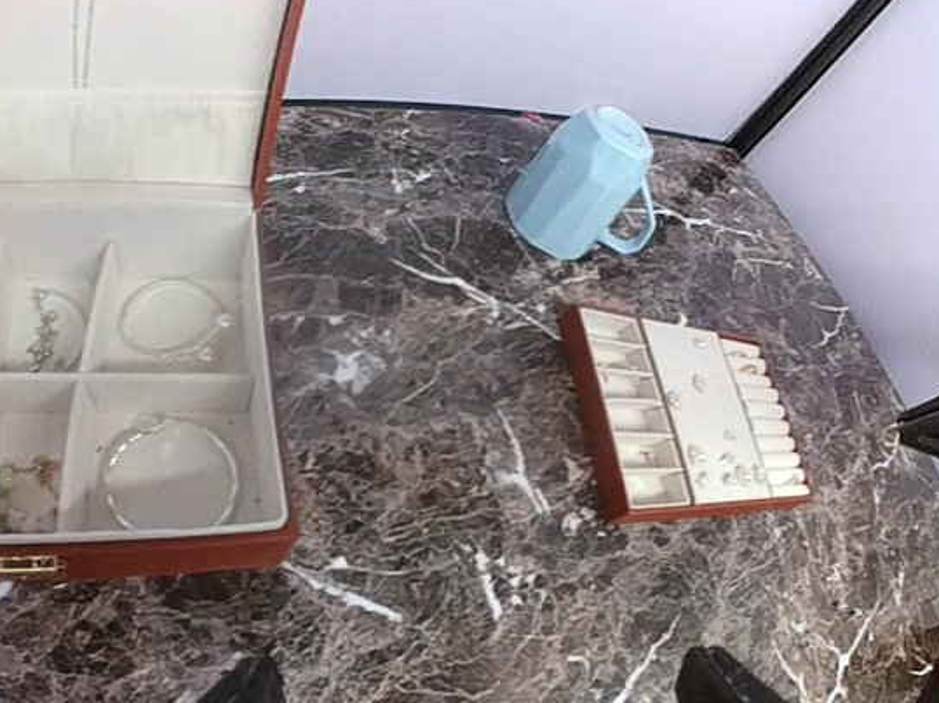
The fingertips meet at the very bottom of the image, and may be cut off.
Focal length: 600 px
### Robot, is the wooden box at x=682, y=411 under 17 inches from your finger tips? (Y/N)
Y

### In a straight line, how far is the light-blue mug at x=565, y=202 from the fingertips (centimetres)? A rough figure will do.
39

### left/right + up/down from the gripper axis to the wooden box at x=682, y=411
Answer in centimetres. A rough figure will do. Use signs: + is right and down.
(15, 11)

